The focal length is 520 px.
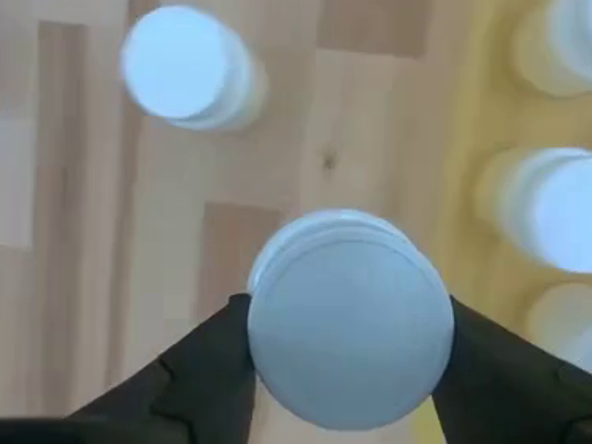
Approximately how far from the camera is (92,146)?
0.805ft

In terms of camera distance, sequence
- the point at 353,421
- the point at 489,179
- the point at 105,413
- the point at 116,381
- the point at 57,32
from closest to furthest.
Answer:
the point at 105,413
the point at 353,421
the point at 489,179
the point at 57,32
the point at 116,381

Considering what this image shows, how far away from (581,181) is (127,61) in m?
0.145

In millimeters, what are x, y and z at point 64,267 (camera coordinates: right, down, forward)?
(-115, 23, 256)

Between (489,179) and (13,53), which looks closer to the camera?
(489,179)

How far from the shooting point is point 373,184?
232mm

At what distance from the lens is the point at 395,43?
0.730 feet

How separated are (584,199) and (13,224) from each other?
24.9 centimetres

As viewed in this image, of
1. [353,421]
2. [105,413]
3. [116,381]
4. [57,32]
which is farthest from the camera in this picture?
[116,381]

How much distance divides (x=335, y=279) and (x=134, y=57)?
11.5 centimetres

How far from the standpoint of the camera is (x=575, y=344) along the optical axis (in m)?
0.184

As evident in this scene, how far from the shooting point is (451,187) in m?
0.228

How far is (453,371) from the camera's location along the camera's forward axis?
0.088 metres

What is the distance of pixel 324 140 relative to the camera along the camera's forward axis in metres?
0.232

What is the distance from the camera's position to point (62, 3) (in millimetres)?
237

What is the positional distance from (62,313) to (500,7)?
0.248 meters

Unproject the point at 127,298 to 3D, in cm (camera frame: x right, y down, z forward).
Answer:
(-8.3, 3.8, 25.4)

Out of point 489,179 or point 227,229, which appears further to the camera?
point 227,229

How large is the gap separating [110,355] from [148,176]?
9.4cm

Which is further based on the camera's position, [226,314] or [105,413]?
[226,314]

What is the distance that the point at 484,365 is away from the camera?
0.077 meters

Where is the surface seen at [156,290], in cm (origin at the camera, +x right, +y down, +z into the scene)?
(-6.8, 3.4, 25.2)

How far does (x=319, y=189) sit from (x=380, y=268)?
0.149 metres
